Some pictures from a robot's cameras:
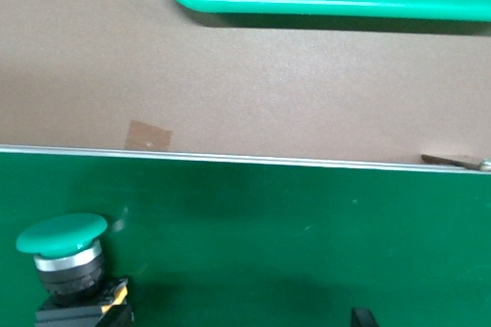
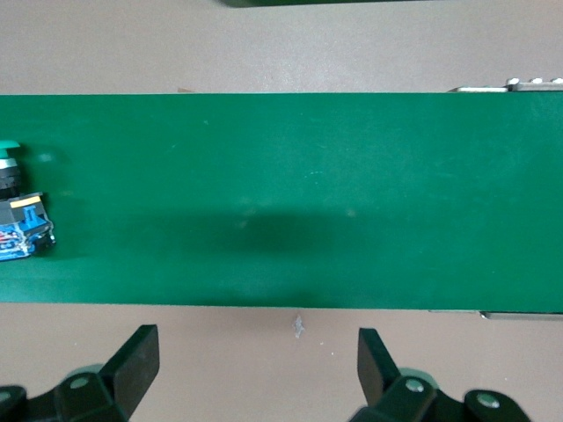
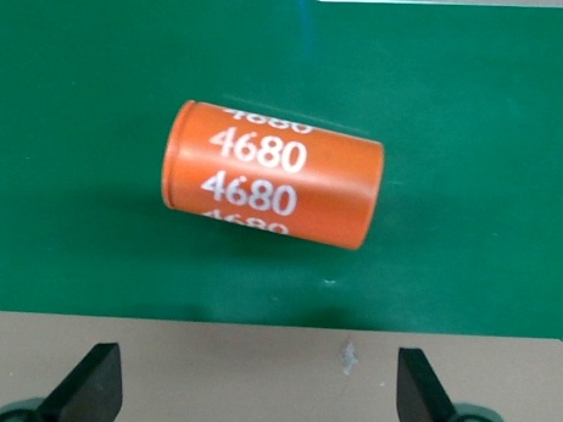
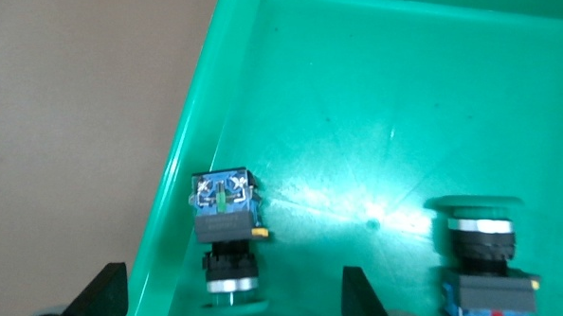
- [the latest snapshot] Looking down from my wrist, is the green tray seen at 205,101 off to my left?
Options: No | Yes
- Yes
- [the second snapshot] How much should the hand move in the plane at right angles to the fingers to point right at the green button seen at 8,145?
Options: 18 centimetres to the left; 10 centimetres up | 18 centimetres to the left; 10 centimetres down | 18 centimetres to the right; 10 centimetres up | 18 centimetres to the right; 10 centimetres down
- 18 centimetres to the left; 10 centimetres up
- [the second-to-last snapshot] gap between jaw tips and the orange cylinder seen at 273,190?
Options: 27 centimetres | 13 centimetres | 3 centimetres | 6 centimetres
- 6 centimetres
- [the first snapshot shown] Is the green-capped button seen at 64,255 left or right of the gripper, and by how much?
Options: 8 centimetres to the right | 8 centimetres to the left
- 8 centimetres to the left
